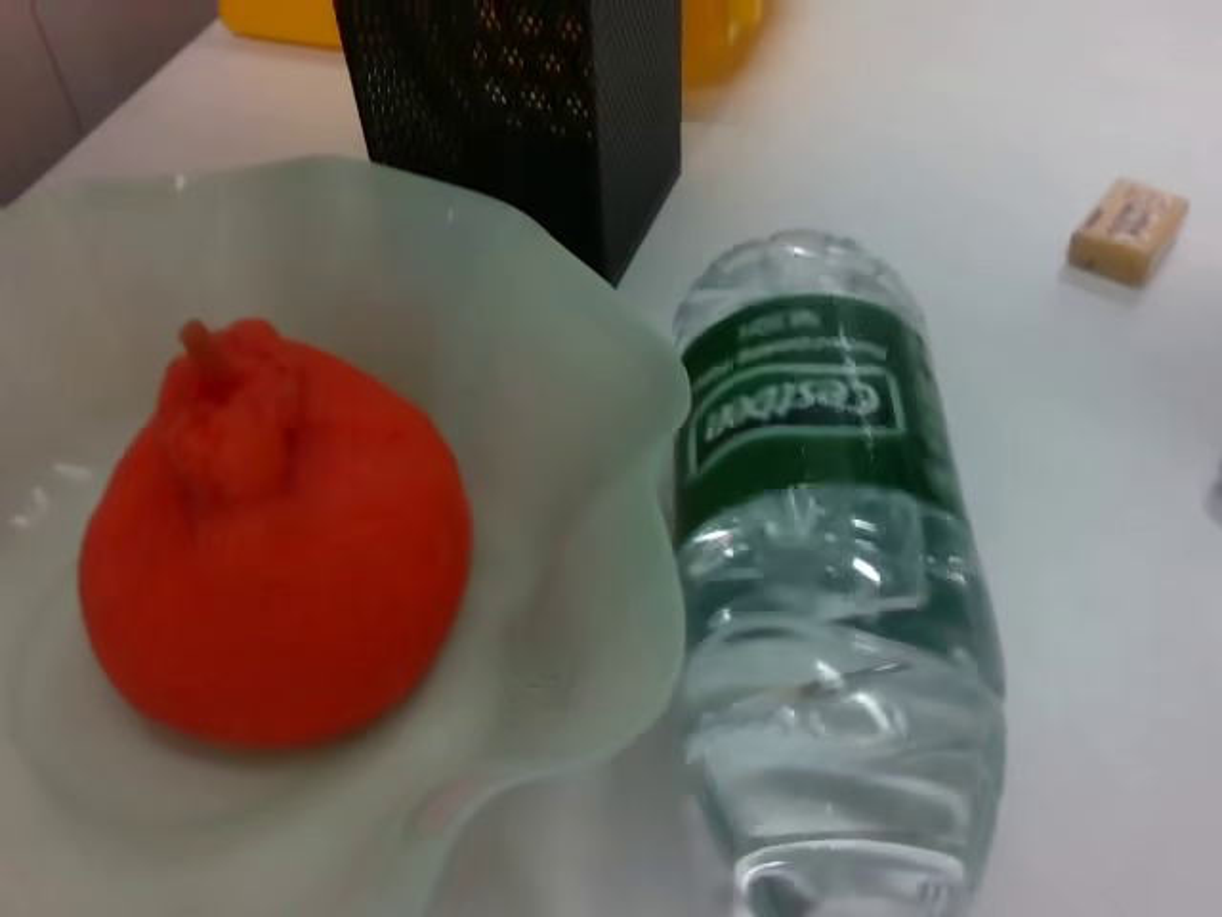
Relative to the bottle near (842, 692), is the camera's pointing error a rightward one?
no

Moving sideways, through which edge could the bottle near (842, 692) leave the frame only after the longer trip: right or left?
left

